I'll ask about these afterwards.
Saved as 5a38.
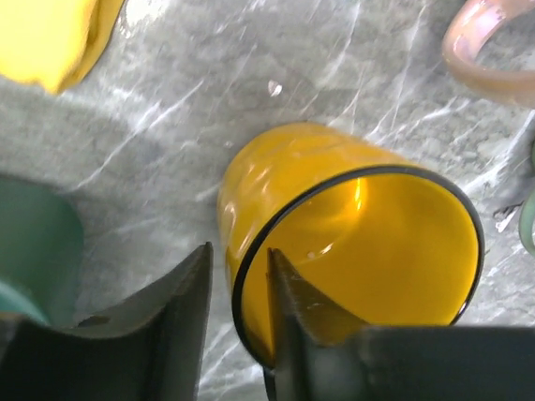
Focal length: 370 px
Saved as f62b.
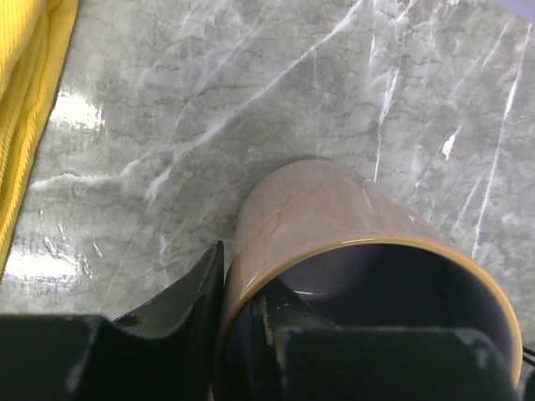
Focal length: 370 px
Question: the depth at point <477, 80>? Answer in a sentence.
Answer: It's 0.243 m away.

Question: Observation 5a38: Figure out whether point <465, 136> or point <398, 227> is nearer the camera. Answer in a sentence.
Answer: Pretty sure it's point <398, 227>.

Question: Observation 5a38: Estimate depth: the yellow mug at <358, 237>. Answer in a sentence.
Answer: The depth is 0.185 m.

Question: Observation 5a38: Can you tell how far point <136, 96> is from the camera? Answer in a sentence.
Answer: It's 0.162 m away.

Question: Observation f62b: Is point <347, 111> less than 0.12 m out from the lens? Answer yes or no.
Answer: no

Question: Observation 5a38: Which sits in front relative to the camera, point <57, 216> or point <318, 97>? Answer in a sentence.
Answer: Point <57, 216> is closer to the camera.

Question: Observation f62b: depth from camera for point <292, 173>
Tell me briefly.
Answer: Around 0.184 m.

